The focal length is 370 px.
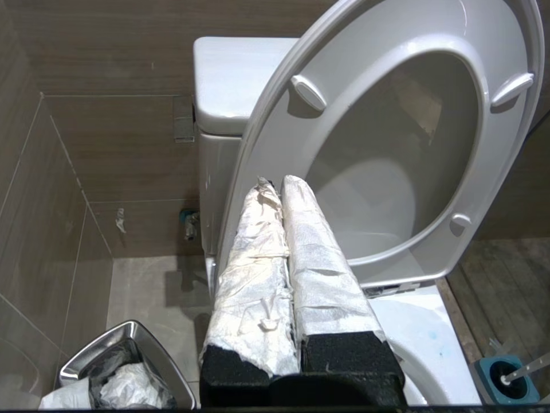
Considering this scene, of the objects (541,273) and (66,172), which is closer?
(66,172)

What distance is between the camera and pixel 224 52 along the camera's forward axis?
0.485 meters

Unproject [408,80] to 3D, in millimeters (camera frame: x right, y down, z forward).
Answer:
(131, -124, 382)

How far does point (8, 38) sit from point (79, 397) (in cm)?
57.0

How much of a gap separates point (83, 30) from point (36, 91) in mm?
144

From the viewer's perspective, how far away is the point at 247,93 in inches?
16.92

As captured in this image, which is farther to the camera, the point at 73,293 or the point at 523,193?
the point at 523,193

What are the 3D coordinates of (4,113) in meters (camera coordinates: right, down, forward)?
(-0.381, -0.131, 0.497)

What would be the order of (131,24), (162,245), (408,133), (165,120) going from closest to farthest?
1. (408,133)
2. (131,24)
3. (165,120)
4. (162,245)

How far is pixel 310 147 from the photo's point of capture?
400 millimetres

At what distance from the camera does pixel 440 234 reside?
0.573 metres

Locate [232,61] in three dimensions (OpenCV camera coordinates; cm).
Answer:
(-5.4, -18.3, 47.2)

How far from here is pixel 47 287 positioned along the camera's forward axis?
2.058 feet

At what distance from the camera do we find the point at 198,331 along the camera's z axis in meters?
1.008

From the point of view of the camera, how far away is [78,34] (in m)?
0.557

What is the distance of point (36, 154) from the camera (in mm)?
599

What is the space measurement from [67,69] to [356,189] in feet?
1.666

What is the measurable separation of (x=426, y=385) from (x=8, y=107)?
30.53 inches

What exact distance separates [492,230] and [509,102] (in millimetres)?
956

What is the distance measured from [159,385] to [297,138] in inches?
22.95

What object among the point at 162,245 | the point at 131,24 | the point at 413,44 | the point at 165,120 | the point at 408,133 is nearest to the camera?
the point at 413,44

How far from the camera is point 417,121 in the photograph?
437 mm

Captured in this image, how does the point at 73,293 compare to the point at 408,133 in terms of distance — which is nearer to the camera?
the point at 408,133
